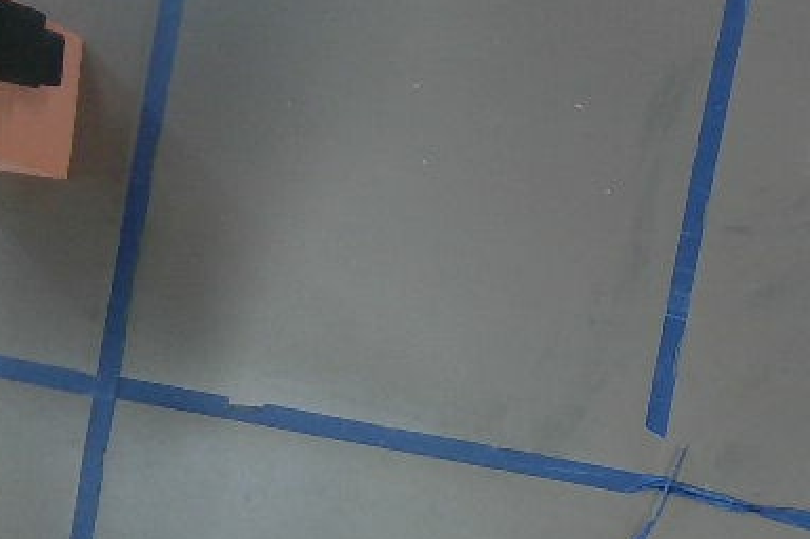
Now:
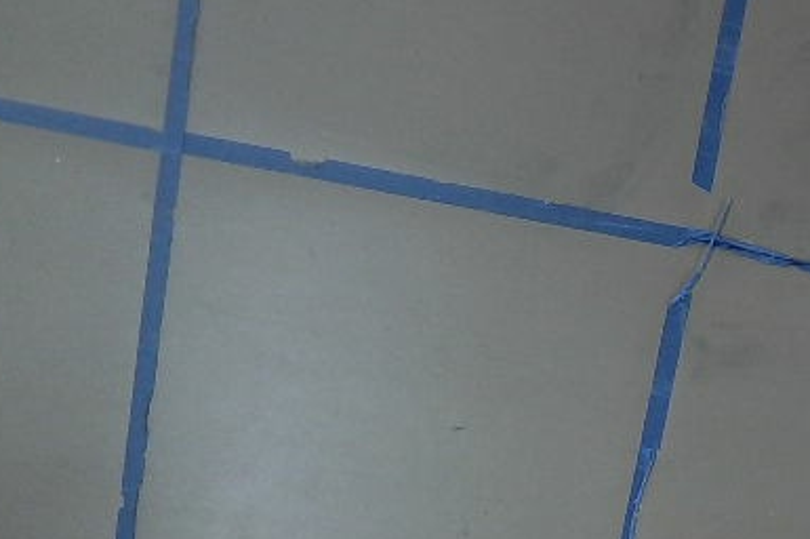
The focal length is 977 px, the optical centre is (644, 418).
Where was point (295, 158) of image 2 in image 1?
[233, 403]
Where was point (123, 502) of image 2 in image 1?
out of view
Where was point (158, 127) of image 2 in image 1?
[92, 371]
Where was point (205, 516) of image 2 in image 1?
out of view
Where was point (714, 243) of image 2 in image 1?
[668, 489]
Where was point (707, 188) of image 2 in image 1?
[661, 434]
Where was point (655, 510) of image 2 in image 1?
out of view
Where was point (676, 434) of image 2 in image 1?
out of view
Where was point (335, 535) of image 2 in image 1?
out of view
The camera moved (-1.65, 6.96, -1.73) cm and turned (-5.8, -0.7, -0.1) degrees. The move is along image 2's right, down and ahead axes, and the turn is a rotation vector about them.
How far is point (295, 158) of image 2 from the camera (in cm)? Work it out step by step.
Same point in image 1: (233, 403)
Lens distortion: small
Corrected for the turn = (233, 403) rotated by (5.8, 0.7, 0.1) degrees = (244, 303)
Parallax in y = 303 − 158 = 145 px
Pixels from centre = 303 − 418 = -115 px
Depth = (focal length × move down − pixels from centre × move ahead) / parallax = (977 × 6.96 − (-115) × (-1.73)) / 145 = (6799.92 − 198.95) / 145 = 6600.97 / 145 = 45.5 cm
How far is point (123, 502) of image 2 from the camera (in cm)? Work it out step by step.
Same point in image 1: out of view, so can't triangulate
Estimated depth ≈ 47.8 cm
